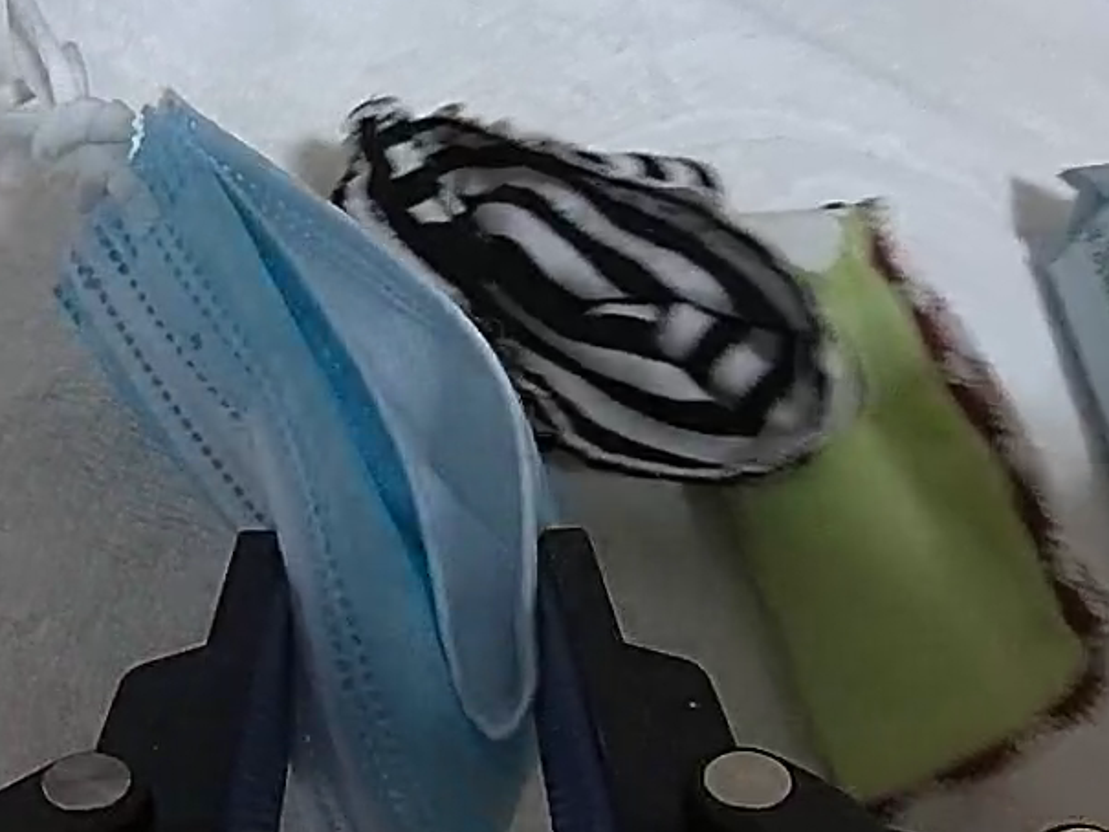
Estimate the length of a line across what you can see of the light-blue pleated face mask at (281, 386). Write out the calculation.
True span: about 3.5 cm
Endpoints: (166, 446), (450, 300)
Span in the image = sqrt((450 - 166)^2 + (446 - 300)^2) = 319 px
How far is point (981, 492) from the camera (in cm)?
16.6
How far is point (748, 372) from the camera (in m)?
0.153
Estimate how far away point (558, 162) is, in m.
0.172
